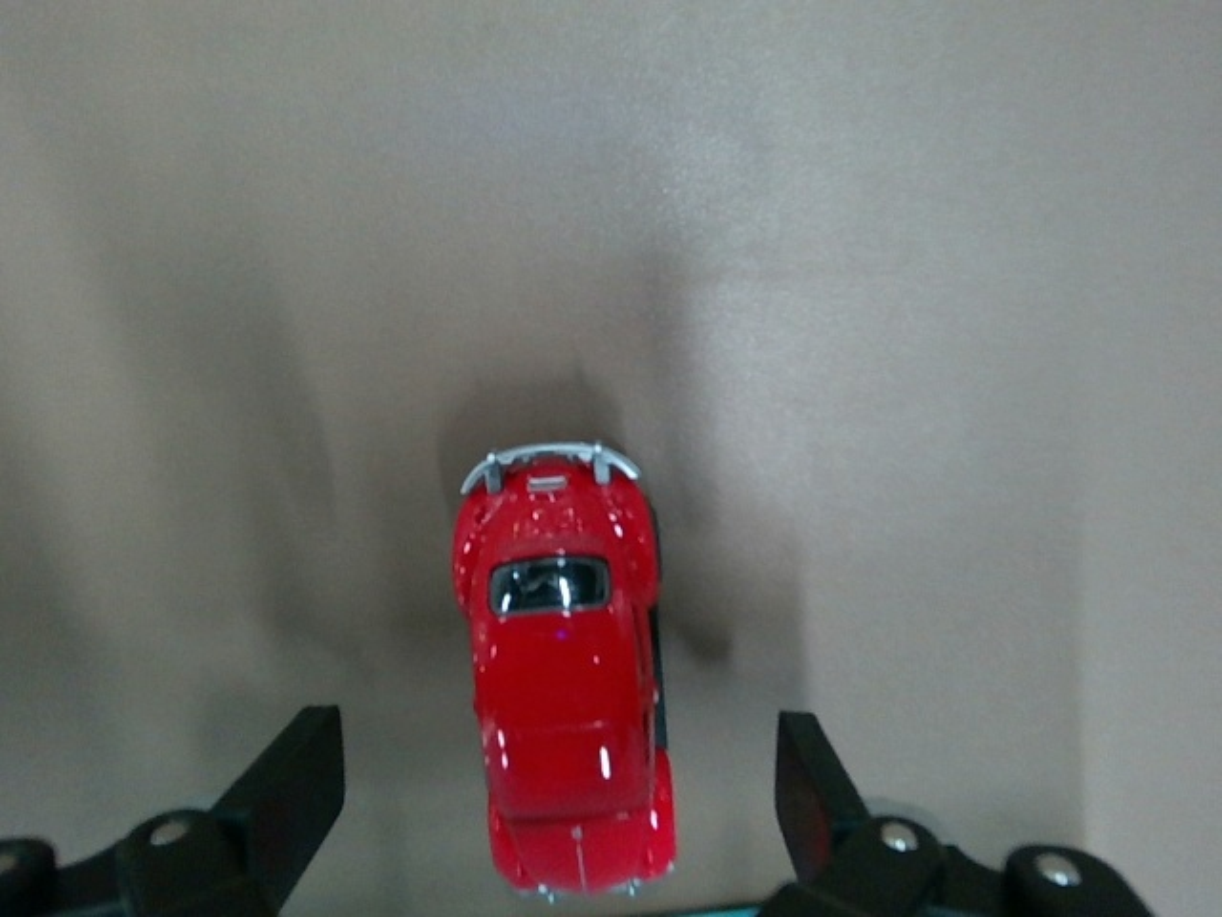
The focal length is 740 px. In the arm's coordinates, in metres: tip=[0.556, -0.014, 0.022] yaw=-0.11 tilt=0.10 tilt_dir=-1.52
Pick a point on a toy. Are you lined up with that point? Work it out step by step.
Toy: at (558, 568)
Going straight down, the gripper lands at: (566, 730)
Gap right in the image ≈ 0.000 m
Gap up in the image ≈ 0.040 m
Image right, in the arm's axes = (cos(yaw), sin(yaw)) = (cos(-0.11), sin(-0.11)) = (0.994, -0.110)
Image up, in the arm's axes = (-sin(yaw), cos(yaw)) = (0.110, 0.994)
Move = gap right * image right + gap up * image up = 0.000 * (0.994, -0.110) + 0.040 * (0.110, 0.994) = (0.004, 0.040) m
Goal = tip + move = (0.556, -0.014) + (0.004, 0.040) = (0.560, 0.026) m
Length of the move = sqrt(0.004^2 + 0.040^2) = 0.040 m
Lined up (within 0.02 m)? 0.040 >= 0.02, so no
